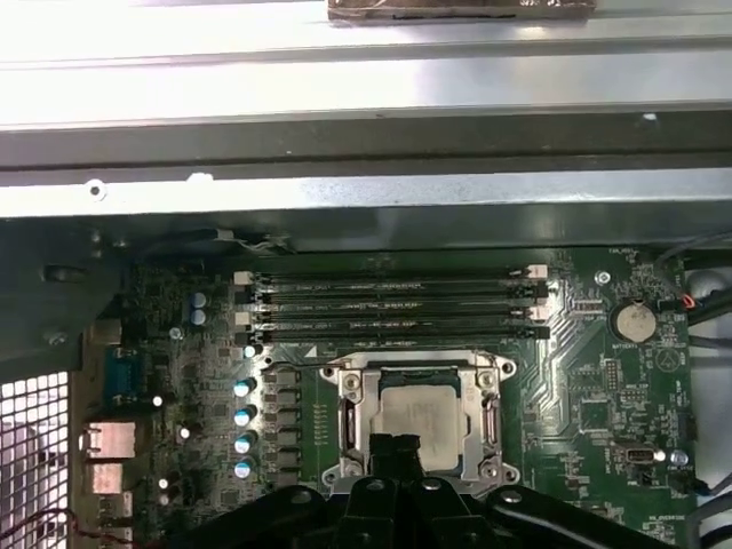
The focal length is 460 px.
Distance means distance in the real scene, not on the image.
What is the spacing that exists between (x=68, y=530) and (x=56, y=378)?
70 mm

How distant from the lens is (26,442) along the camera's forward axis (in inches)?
7.16

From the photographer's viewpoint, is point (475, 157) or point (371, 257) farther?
point (371, 257)

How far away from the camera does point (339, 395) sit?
0.237 metres

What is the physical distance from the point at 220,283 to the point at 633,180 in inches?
7.98

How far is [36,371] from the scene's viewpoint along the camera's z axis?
18.7 cm

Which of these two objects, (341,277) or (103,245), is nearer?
(103,245)

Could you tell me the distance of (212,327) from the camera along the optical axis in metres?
0.244

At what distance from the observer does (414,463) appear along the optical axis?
0.133m

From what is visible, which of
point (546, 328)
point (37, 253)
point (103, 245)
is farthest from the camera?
point (546, 328)

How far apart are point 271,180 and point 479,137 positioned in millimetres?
44

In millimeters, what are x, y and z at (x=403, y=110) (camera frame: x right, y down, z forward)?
(24, -102, 273)

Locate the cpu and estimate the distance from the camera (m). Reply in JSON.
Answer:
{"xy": [426, 415], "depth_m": 0.230}

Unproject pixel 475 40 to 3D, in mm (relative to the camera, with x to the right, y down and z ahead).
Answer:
(68, -145, 273)

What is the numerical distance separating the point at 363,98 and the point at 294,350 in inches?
6.09

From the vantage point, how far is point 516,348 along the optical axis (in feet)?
0.783

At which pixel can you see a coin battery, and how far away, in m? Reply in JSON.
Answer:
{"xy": [631, 321], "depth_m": 0.232}

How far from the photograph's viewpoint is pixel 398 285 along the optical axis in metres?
0.241

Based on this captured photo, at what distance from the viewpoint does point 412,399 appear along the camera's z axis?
23.1 cm
